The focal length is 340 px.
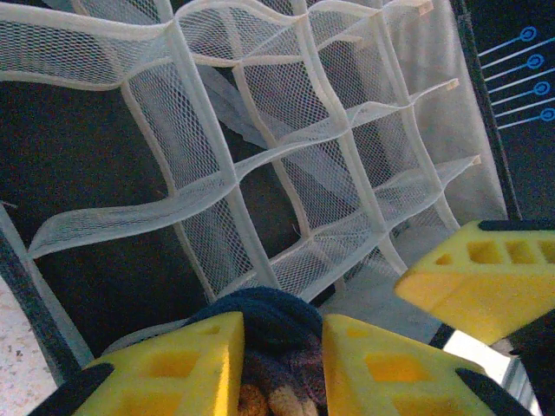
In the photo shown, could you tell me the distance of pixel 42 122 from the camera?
0.166 metres

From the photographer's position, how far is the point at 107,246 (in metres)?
0.178

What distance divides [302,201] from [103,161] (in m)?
0.143

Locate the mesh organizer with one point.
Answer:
(286, 156)

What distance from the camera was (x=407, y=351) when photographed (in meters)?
0.069

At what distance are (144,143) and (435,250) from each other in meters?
0.162

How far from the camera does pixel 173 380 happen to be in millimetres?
59

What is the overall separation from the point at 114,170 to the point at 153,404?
6.00 inches

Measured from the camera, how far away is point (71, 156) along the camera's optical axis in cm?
17.2

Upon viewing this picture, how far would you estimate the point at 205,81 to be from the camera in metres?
0.225

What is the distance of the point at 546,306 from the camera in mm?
122

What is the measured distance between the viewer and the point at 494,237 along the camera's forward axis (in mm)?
125

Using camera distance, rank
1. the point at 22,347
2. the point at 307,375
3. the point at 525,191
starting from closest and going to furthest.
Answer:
the point at 307,375, the point at 22,347, the point at 525,191

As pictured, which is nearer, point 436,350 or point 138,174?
point 436,350

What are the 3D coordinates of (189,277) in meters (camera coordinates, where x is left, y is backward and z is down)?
(0.053, -0.205, 0.043)

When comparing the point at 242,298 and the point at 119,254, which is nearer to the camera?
the point at 242,298

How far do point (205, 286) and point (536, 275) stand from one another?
16.4 cm

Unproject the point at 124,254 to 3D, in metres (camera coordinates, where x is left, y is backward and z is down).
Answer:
(0.083, -0.183, 0.026)
